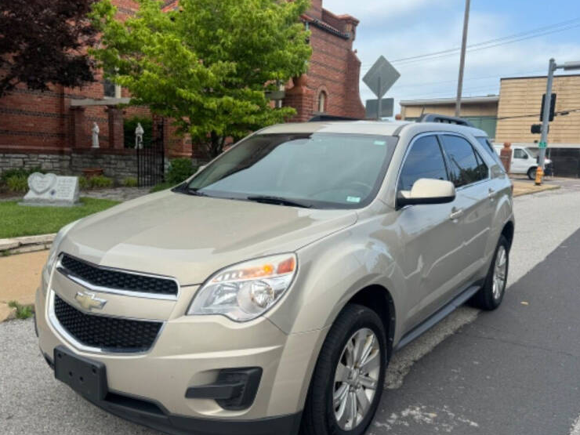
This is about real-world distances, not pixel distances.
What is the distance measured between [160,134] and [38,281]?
10621mm

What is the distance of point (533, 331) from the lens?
5088mm

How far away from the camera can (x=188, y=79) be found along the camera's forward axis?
32.6 ft

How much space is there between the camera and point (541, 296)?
633 cm

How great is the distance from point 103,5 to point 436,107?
153 ft

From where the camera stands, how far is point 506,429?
326cm

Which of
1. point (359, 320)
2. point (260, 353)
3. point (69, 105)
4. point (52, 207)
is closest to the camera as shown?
point (260, 353)

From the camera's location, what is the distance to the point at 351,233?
3.00 metres

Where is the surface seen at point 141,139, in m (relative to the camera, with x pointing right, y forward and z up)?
(-4.79, 17.62, 2.49)

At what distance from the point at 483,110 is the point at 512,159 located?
18770 mm

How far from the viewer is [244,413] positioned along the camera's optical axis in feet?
7.87

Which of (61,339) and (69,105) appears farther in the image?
(69,105)

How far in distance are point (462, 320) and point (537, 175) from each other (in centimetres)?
2391

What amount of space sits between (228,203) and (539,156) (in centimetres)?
2691

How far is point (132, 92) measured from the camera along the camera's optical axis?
1094 cm

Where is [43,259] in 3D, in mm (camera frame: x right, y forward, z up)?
(-3024, 6616, -509)

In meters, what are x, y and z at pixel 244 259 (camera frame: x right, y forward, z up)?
(-0.21, 2.54, -0.20)

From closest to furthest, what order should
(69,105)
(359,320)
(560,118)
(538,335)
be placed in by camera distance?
(359,320)
(538,335)
(69,105)
(560,118)

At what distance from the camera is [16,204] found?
987 cm

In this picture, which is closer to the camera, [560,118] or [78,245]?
[78,245]

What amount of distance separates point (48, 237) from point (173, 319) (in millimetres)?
5525

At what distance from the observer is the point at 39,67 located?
11.5 metres
